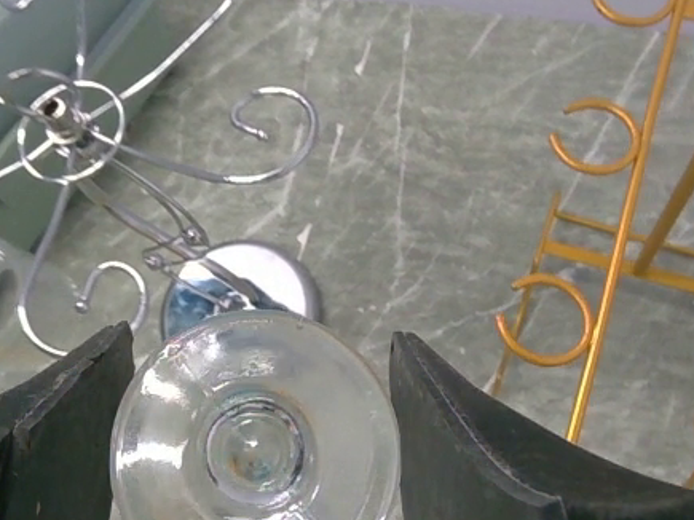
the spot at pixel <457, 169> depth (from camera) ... 26.1 in.
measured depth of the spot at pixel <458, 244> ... 24.9 in.
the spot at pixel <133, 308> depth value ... 25.7 in.
